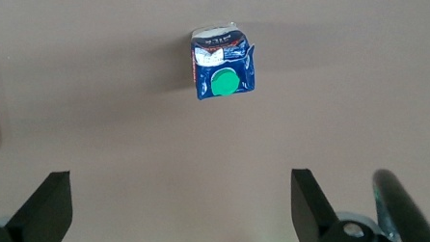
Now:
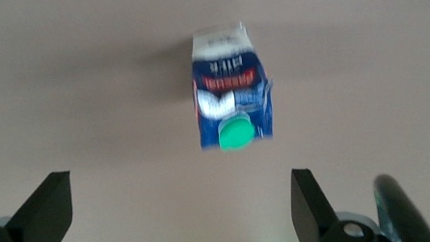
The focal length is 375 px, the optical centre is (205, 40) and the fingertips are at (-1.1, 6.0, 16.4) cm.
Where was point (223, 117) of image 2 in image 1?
[214, 66]
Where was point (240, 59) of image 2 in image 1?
[229, 35]
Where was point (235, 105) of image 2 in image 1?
[224, 58]
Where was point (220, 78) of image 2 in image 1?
[212, 45]
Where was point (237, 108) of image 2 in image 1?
[225, 61]
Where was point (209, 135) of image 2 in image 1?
[204, 84]
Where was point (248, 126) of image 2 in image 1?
[233, 76]
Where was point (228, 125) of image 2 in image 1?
[218, 75]
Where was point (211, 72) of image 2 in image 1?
[206, 43]
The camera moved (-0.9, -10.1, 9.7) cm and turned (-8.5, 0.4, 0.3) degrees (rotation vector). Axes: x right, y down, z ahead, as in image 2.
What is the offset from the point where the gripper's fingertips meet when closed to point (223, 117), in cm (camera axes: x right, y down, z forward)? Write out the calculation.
Match in image 1: (214, 66)
Lens distortion: small
Corrected for the turn = (214, 66) rotated by (8.5, -0.4, -0.3) degrees = (211, 10)
Parallax in y = 10 − 117 = -107 px
Pixels from centre = 10 − 40 = -30 px
Depth = (focal length × move down − pixels from centre × move ahead) ÷ parallax = (375 × (-10.1) − (-30) × 9.7) ÷ (-107) = (-3787.5 − (-291)) ÷ (-107) = -3496.5 ÷ (-107) = 32.7 cm
Right of the camera = (x − centre x) × depth ÷ focal length = (223 − 205) × 32.7 ÷ 375 = 1.6 cm
Down from the camera = (y − centre y) × depth ÷ focal length = (117 − 40) × 32.7 ÷ 375 = 6.7 cm
From the fingertips = (right, down, depth) − fingertips = (1.6, 6.7, 32.7) − (-1.1, 6.0, 16.4) = (2.7, 0.7, 16.3) cm
If I closed now, would that point be between the fingertips? no
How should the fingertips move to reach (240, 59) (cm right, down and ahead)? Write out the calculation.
Match in image 1: (229, 35)
Lens distortion: small
Corrected for the turn = (229, 35) rotated by (8.5, -0.4, -0.3) degrees = (226, -21)
Parallax in y = -21 − 59 = -80 px
Pixels from centre = -21 − 40 = -61 px
Depth = (focal length × move down − pixels from centre × move ahead) ÷ parallax = (375 × (-10.1) − (-61) × 9.7) ÷ (-80) = (-3787.5 − (-591.7)) ÷ (-80) = -3195.8 ÷ (-80) = 39.9 cm
Right of the camera = (x − centre x) × depth ÷ focal length = (240 − 205) × 39.9 ÷ 375 = 3.7 cm
Down from the camera = (y − centre y) × depth ÷ focal length = (59 − 40) × 39.9 ÷ 375 = 2.0 cm
From the fingertips = (right, down, depth) − fingertips = (3.7, 2.0, 39.9) − (-1.1, 6.0, 16.4) = (4.8, -4.0, 23.5) cm
If I closed now, would that point be between the fingertips? no
